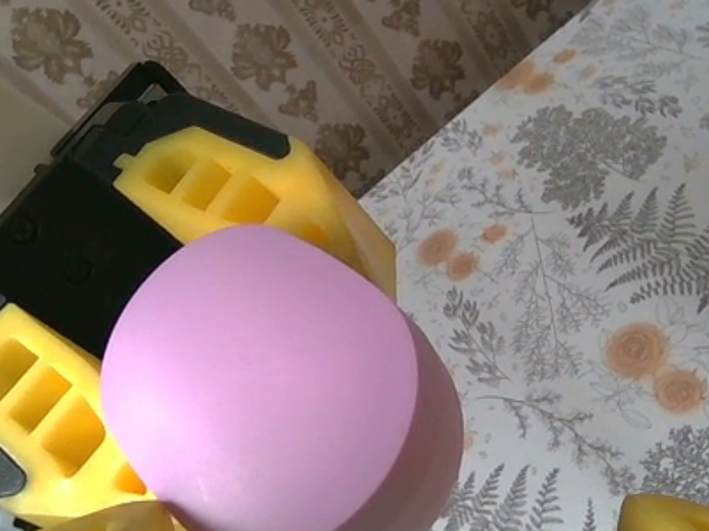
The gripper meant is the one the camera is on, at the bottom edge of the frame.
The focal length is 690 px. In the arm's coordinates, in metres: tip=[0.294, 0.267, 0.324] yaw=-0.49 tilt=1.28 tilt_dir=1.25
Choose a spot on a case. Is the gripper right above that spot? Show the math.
Case: at (261, 392)
Where the gripper would land: (398, 530)
Error right in the picture ~ -0.008 m
Error up in the picture ~ 0.013 m
Picture right, in the arm's axes = (cos(yaw), sin(yaw)) = (cos(-0.49), sin(-0.49)) = (0.882, -0.471)
Picture up, in the arm's axes = (-sin(yaw), cos(yaw)) = (0.471, 0.882)
Move = error right * picture right + error up * picture up = -0.008 * (0.882, -0.471) + 0.013 * (0.471, 0.882) = (-0.001, 0.015) m
New position = tip + move = (0.294, 0.267) + (-0.001, 0.015) = (0.293, 0.282) m
Distance to move = sqrt((-0.001)**2 + 0.015**2) = 0.015 m
Lined up (within 0.02 m)? 0.015 < 0.02, so yes
